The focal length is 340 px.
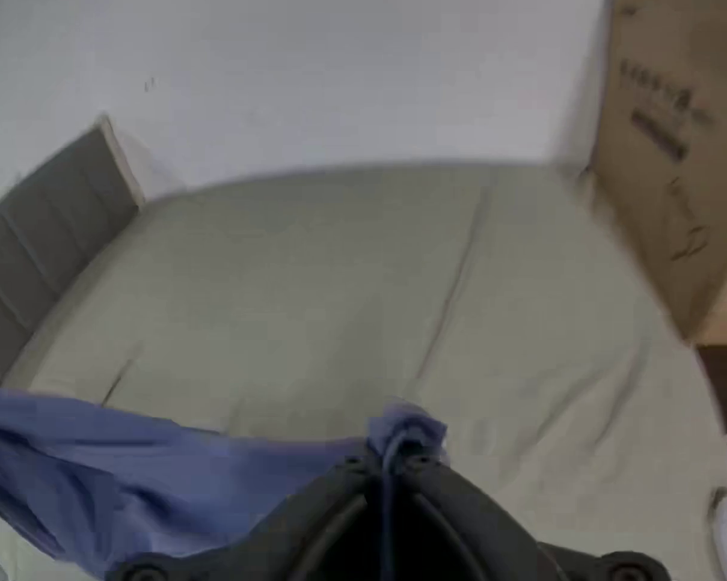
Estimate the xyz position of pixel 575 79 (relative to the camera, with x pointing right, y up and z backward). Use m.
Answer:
(0.500, 0.517, -0.617)

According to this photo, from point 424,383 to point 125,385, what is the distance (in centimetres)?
50.4

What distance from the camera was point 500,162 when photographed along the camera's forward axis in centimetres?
82.3

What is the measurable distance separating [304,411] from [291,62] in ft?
2.597

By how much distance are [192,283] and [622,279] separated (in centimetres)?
83.5

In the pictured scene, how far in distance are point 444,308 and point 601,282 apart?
28.6cm

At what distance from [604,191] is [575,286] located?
0.905 ft

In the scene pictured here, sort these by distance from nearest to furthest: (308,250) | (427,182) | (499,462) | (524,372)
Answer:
1. (499,462)
2. (524,372)
3. (308,250)
4. (427,182)

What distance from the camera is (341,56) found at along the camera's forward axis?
69.9cm

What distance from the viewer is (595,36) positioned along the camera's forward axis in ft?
1.702

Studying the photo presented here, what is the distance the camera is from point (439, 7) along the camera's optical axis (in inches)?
22.86

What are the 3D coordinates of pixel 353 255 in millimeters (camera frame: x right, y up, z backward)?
(-19, 65, -637)

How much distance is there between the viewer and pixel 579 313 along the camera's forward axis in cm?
45.2

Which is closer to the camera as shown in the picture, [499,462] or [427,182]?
[499,462]

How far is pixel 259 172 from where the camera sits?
0.958 metres

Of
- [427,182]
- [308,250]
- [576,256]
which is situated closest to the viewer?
[576,256]

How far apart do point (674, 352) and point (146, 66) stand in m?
1.384

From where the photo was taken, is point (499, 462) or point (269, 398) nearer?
point (499, 462)

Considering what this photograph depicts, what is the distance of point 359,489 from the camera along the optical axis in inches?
3.11

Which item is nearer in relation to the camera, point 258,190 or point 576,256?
point 576,256

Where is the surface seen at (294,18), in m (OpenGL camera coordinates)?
(-0.172, 0.647, -0.640)

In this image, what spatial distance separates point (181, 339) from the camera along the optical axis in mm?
552

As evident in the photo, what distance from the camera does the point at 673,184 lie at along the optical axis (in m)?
0.341
